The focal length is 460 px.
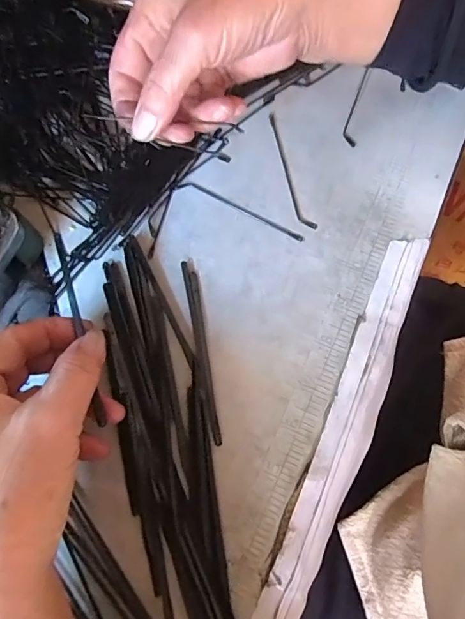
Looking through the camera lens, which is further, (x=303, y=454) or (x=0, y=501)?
(x=303, y=454)

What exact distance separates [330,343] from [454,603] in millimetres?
134

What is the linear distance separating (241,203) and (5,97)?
16.9 cm

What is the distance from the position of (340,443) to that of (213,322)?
9.6cm

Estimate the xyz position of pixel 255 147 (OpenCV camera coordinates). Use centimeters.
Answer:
(1.5, -10.6, 30.2)

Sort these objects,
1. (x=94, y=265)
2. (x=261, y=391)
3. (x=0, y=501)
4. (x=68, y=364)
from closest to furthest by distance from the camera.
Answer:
(x=0, y=501) < (x=68, y=364) < (x=261, y=391) < (x=94, y=265)

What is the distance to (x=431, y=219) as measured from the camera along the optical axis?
28.2cm

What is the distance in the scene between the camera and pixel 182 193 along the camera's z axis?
0.960 ft

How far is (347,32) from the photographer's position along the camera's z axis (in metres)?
0.241

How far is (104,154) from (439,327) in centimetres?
33.3

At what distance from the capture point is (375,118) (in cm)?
30.3

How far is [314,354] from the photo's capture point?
25.9 cm

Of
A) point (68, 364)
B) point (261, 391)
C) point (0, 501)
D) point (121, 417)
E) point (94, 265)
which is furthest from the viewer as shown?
point (94, 265)

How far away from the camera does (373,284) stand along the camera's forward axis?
0.887 feet

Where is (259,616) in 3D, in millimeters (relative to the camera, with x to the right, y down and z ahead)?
(13, 146, 220)

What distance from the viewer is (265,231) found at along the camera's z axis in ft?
0.928

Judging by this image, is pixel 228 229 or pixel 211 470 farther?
pixel 228 229

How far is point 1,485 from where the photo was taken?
0.164m

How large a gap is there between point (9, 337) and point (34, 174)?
5.41 inches

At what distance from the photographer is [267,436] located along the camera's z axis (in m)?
0.247

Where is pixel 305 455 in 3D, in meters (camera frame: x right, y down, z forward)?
(0.038, 0.077, 0.243)

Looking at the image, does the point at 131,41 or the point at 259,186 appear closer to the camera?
the point at 131,41

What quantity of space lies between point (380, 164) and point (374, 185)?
0.015 m
